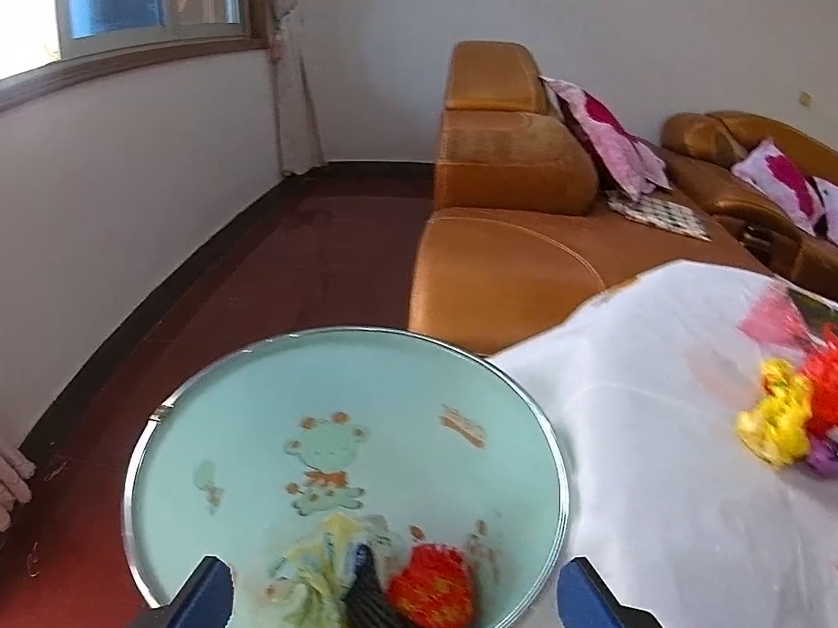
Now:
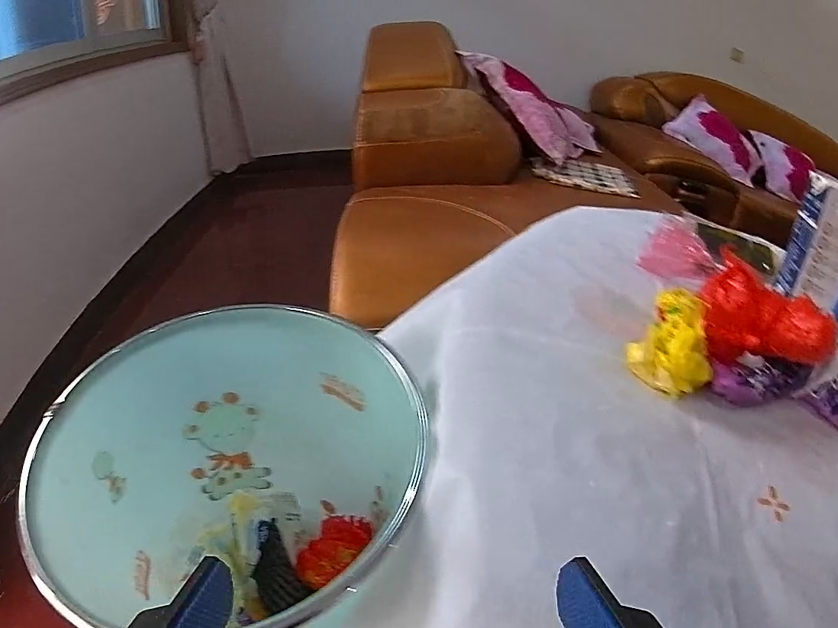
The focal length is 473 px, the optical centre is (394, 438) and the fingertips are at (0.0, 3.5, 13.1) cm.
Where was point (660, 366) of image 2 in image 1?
[770, 438]
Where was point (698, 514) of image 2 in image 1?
[794, 580]
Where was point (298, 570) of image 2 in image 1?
[391, 596]
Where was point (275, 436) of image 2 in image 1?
[377, 459]
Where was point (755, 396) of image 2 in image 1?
out of view
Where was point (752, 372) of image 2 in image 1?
out of view
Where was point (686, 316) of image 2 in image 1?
[795, 393]
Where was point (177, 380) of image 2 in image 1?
[288, 395]
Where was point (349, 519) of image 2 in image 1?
[441, 548]
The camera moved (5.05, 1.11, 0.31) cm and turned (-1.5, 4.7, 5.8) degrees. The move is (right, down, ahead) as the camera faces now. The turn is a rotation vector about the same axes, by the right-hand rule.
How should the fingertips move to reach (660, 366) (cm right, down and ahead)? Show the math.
Same point in image 1: (770, 438)
Lens distortion: too large to triangulate
Estimated depth: about 20.6 cm
Right of the camera: about 13.3 cm
Down from the camera: about -3.6 cm
From the fingertips = (right, down, depth) - fingertips = (13.3, -3.6, 20.6) - (0.0, 3.5, 13.1) = (13.3, -7.1, 7.5) cm
Between the fingers? no
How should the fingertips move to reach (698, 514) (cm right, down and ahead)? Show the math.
Same point in image 1: (794, 580)
Lens distortion: too large to triangulate
Estimated depth: about 16.7 cm
Right of the camera: about 12.8 cm
Down from the camera: about 3.2 cm
From the fingertips = (right, down, depth) - fingertips = (12.8, 3.2, 16.7) - (0.0, 3.5, 13.1) = (12.8, -0.3, 3.6) cm
Between the fingers? no
